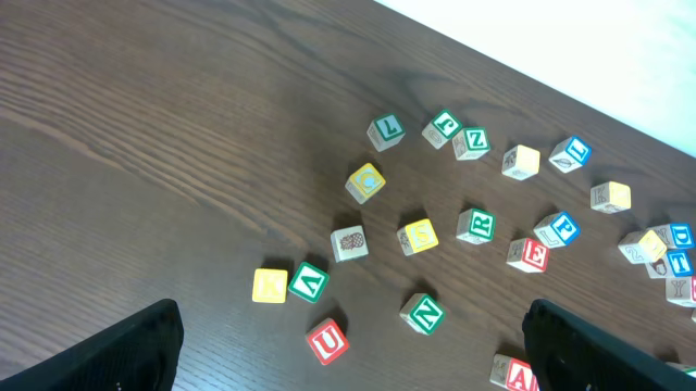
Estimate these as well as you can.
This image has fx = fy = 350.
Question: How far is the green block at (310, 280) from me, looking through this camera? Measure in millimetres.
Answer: 340 mm

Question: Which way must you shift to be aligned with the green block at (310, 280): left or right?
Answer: Left

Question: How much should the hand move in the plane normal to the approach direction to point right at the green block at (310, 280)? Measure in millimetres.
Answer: Left 38 mm, then down 151 mm

